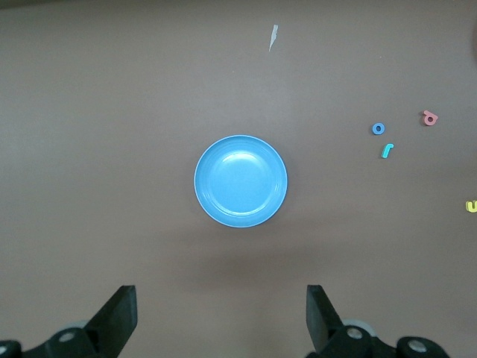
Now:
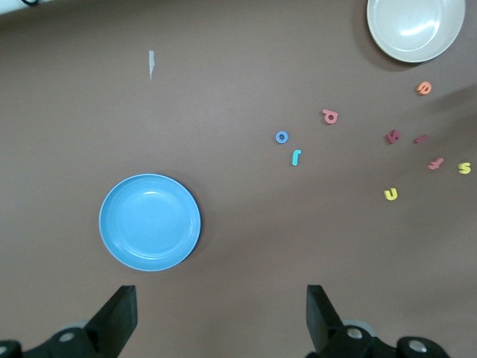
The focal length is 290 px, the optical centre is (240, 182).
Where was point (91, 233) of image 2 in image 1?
[182, 180]
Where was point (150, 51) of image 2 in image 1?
[275, 25]
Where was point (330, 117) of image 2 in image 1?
[429, 119]
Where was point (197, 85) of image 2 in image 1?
[310, 64]
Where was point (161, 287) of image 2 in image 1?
[233, 244]
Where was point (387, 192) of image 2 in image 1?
[469, 203]
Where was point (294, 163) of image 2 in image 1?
[384, 156]
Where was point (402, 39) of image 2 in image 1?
out of view
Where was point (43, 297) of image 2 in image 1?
[127, 229]
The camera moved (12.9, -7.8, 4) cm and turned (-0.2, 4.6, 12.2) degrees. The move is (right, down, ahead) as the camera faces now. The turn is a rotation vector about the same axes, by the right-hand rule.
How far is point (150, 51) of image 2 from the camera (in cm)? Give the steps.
In image 1: (275, 25)
Lens distortion: small
Without the rotation = (275, 25) rotated by (0.2, -4.6, -12.2) degrees = (218, 23)
Disparity in x = 218 - 150 = 68 px
Pixels from centre = 218 - 240 = -22 px
Depth = (focal length * move right - pixels from centre * move ahead) / disparity = (290 * 12.9 - (-22) * 4) / 68 = (3741 - (-88)) / 68 = 3829 / 68 = 56.3 cm
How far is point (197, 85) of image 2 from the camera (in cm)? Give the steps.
In image 1: (310, 64)
Lens distortion: small
Without the rotation = (310, 64) rotated by (0.2, -4.6, -12.2) degrees = (260, 55)
Disparity in x = 260 - 197 = 63 px
Pixels from centre = 260 - 240 = 20 px
Depth = (focal length * move right - pixels from centre * move ahead) / disparity = (290 * 12.9 - 20 * 4) / 63 = (3741 - 80) / 63 = 3661 / 63 = 58.1 cm
